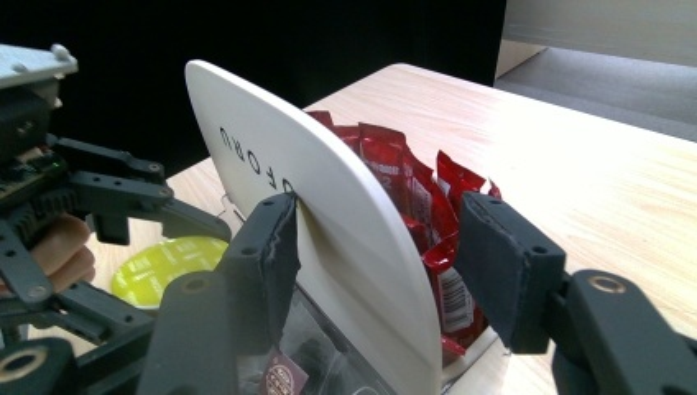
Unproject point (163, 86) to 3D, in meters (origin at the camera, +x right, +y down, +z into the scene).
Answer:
(-0.400, -0.240, 0.771)

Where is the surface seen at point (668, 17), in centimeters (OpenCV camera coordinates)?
(103.3, -58.0, 114.9)

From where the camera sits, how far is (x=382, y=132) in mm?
176

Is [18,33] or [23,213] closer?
[23,213]

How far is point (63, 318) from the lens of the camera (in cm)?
13.9

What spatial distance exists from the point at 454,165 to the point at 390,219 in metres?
0.077

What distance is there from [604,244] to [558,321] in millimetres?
270

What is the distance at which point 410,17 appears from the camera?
3.376ft

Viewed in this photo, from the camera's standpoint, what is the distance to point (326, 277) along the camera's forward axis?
0.128 m

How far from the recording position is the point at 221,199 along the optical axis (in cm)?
44.0

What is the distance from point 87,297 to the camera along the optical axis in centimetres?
13.9

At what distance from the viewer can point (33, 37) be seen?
2.065 feet

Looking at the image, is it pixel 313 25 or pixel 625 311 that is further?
pixel 313 25

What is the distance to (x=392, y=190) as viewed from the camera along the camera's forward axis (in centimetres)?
18.1

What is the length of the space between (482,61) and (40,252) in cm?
131.9

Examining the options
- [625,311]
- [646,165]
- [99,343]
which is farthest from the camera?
[646,165]

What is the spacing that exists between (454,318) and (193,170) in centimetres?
46.7

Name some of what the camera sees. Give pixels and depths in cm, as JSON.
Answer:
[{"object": "raised white lid", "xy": [329, 214], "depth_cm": 9.5}, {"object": "red packets", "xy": [411, 190], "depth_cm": 16.6}]
